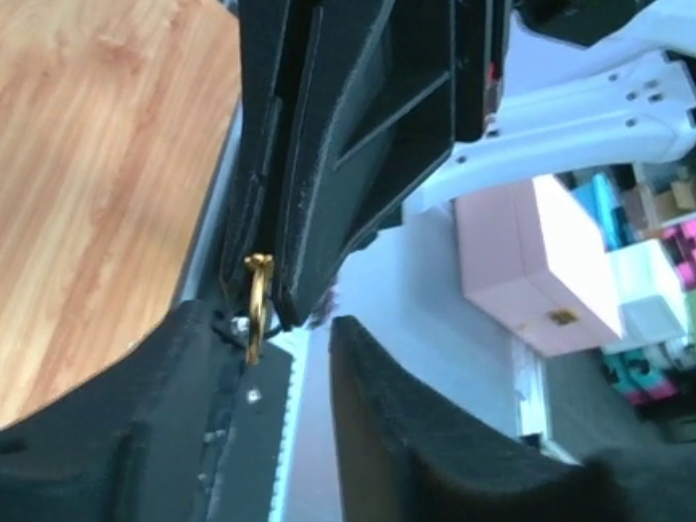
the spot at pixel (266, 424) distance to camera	50.8 centimeters.
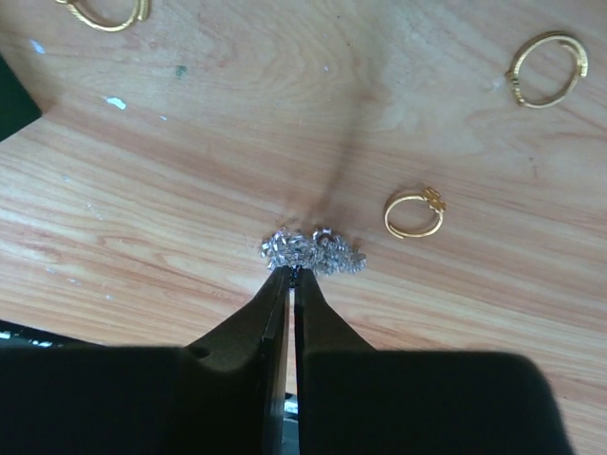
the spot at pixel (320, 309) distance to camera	10.2 centimeters.
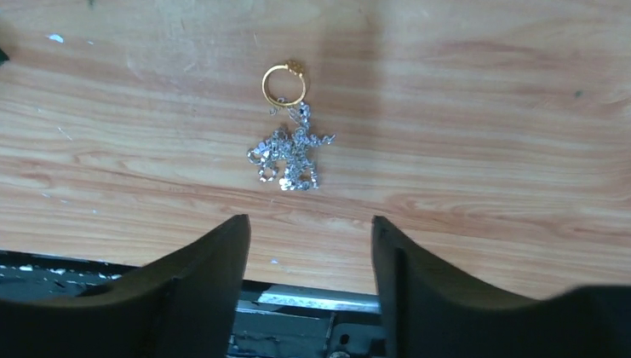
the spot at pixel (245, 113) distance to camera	18.8 centimeters.
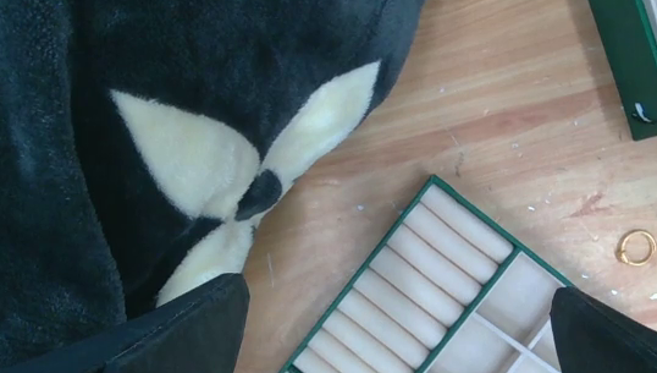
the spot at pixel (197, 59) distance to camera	20.0 centimeters.
